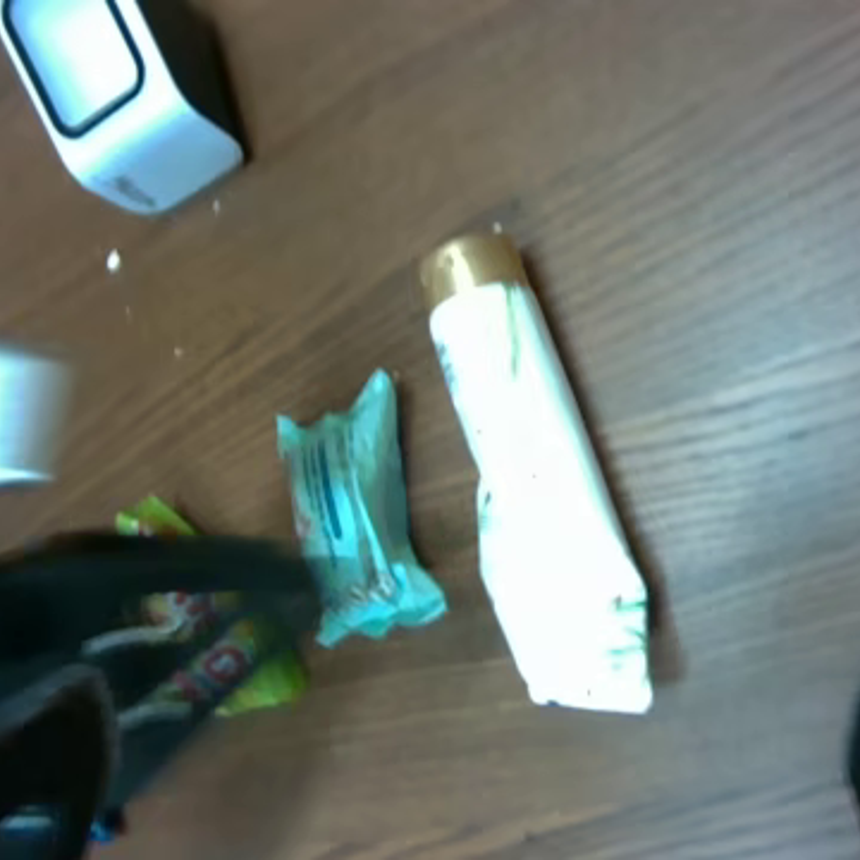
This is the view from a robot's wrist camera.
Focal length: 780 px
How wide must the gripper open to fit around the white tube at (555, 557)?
Roughly 5.3cm.
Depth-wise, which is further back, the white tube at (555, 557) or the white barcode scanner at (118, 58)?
The white barcode scanner.
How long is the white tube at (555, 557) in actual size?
Roughly 21.1cm.
